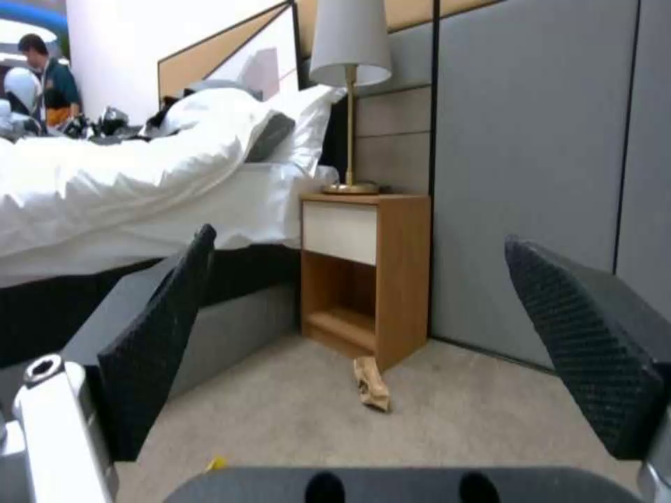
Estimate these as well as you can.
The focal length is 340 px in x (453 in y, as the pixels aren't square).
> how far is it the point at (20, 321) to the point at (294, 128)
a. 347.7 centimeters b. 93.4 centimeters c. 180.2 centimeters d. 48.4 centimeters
b. 93.4 centimeters
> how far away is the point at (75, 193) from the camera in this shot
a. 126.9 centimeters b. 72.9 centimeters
b. 72.9 centimeters
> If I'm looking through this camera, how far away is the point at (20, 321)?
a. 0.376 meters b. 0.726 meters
b. 0.726 meters
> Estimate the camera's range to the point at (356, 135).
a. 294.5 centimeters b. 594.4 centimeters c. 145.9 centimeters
c. 145.9 centimeters
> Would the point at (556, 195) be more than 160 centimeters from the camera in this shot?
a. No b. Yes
a. No
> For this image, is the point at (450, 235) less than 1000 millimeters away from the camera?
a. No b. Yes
a. No
